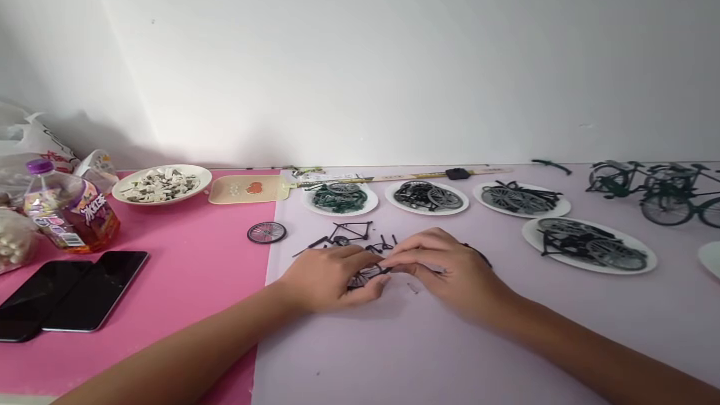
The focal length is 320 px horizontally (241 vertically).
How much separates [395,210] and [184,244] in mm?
385

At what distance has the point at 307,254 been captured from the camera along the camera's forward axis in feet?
1.27

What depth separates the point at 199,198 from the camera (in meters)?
0.61

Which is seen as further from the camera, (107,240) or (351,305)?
(107,240)

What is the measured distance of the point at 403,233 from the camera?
56.3 centimetres

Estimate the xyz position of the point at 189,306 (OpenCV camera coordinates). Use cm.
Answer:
(-22.1, 18.3, 37.7)

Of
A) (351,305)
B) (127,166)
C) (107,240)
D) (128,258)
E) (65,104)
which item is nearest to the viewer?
(351,305)

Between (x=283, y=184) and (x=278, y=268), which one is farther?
(x=283, y=184)

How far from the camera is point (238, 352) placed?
306 millimetres

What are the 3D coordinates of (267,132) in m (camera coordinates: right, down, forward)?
(-0.212, -0.217, 0.698)

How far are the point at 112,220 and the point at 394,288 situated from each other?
47.3 cm

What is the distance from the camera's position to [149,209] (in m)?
0.56

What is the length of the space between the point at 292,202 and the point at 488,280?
1.210 feet

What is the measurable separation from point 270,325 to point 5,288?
0.42 meters

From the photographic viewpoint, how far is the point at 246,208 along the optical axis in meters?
0.59

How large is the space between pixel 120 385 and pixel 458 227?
0.53 m

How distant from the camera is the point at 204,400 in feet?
0.91

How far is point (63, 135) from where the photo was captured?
61.3cm

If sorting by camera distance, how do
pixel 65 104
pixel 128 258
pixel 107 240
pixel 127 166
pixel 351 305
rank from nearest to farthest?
pixel 351 305 → pixel 107 240 → pixel 128 258 → pixel 65 104 → pixel 127 166

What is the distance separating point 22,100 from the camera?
537mm

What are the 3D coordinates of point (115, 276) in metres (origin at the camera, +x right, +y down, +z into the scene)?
(-0.440, 0.183, 0.490)

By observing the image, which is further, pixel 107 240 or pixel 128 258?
pixel 128 258

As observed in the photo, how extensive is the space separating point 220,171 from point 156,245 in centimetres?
33.3
